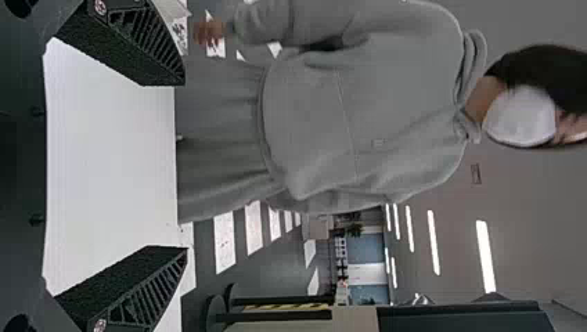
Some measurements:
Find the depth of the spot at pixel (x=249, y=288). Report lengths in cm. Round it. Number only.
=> 305
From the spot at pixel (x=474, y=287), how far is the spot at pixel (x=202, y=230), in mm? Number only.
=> 3910
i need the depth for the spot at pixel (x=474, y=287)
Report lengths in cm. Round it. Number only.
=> 416
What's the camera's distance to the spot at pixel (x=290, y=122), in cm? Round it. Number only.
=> 67
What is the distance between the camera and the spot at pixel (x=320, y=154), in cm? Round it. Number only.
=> 67
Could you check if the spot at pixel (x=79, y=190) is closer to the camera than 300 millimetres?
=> No.
